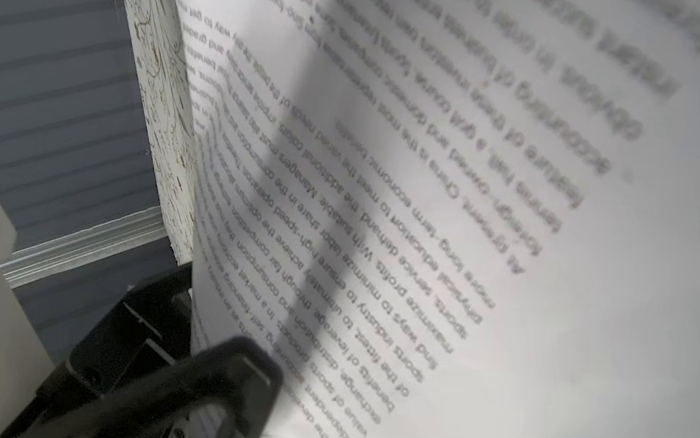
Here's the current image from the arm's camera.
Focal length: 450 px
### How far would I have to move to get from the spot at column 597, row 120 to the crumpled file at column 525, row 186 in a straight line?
~1.6 centimetres

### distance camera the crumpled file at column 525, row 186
~7.9 centimetres

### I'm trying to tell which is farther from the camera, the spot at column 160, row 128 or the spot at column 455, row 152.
the spot at column 160, row 128

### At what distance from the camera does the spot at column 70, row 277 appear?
~81.9 centimetres

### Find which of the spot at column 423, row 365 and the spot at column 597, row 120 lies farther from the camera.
the spot at column 423, row 365

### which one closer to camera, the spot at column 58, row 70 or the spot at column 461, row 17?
the spot at column 461, row 17

